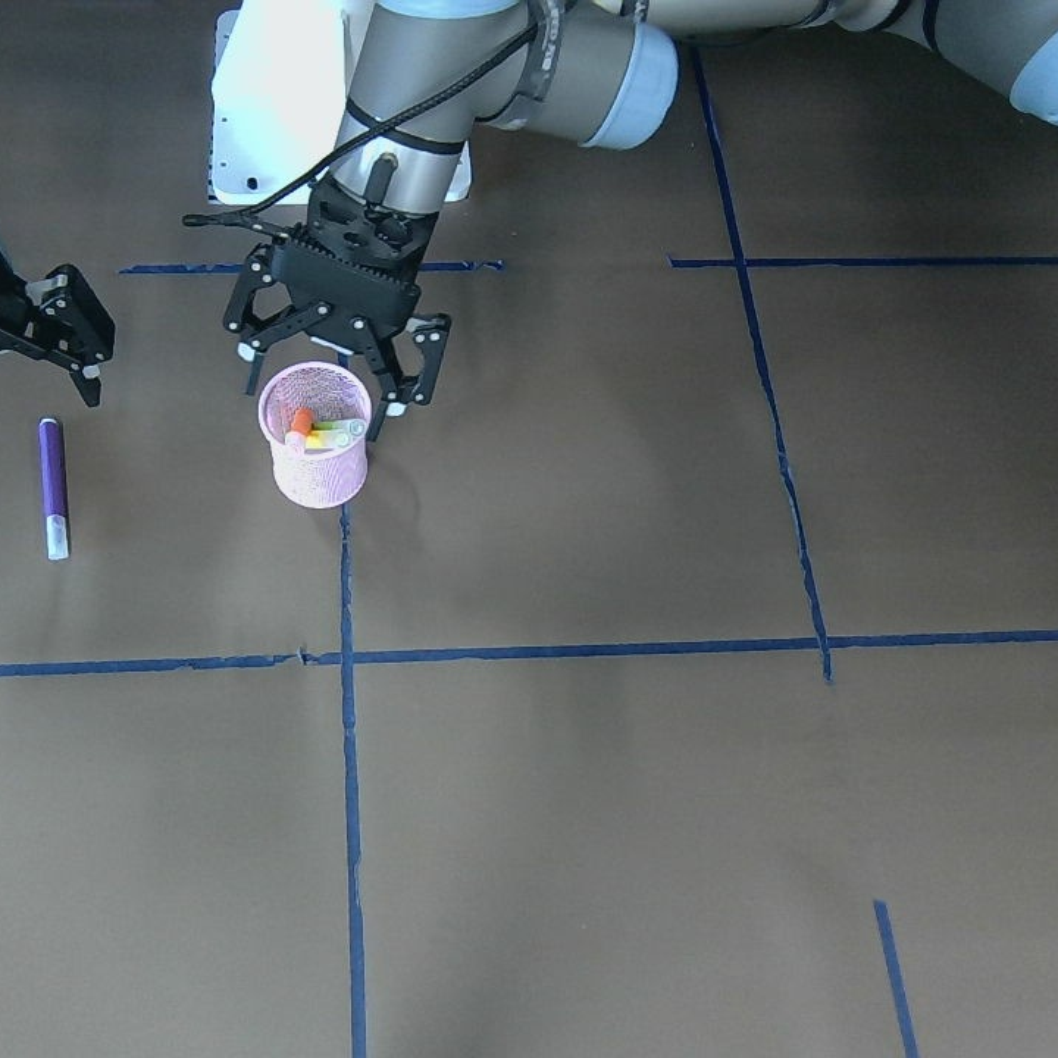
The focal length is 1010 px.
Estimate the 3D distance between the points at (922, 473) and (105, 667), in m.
0.741
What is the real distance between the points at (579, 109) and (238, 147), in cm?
53.2
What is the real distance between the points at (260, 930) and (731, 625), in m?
0.452
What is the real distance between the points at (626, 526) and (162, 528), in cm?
40.5
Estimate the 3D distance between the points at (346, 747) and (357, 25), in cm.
64.0
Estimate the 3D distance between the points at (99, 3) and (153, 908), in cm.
95.5
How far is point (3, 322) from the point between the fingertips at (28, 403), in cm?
9.0
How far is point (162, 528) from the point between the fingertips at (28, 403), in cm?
21.6
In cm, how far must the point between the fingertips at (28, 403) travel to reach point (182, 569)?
21.9
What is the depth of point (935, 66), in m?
1.146
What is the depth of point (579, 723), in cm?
81.9
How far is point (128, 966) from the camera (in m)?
0.733
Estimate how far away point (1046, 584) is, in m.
0.890
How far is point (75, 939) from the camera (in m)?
0.741
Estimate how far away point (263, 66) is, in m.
1.016
